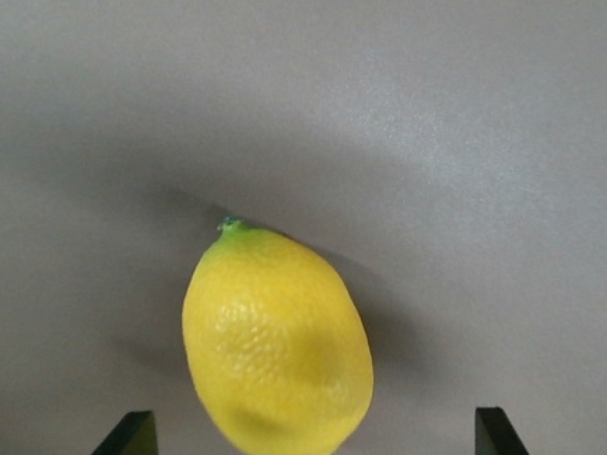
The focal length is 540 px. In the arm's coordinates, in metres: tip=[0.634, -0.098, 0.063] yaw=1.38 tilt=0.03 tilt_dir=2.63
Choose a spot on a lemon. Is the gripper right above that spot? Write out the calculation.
Lemon: pixel (276, 343)
Spot straight below the gripper: (319, 396)
Error right in the image ~ -0.014 m
Error up in the image ~ 0.019 m
Image right, in the arm's axes = (cos(yaw), sin(yaw)) = (cos(1.38), sin(1.38)) = (0.190, 0.982)
Image up, in the arm's axes = (-sin(yaw), cos(yaw)) = (-0.982, 0.190)
Move = error right * image right + error up * image up = -0.014 * (0.190, 0.982) + 0.019 * (-0.982, 0.190) = (-0.021, -0.010) m
New position = tip + move = (0.634, -0.098) + (-0.021, -0.010) = (0.613, -0.108) m
Distance to move = sqrt((-0.021)**2 + (-0.010)**2) = 0.023 m
Lined up (within 0.02 m)? 0.023 >= 0.02, so no
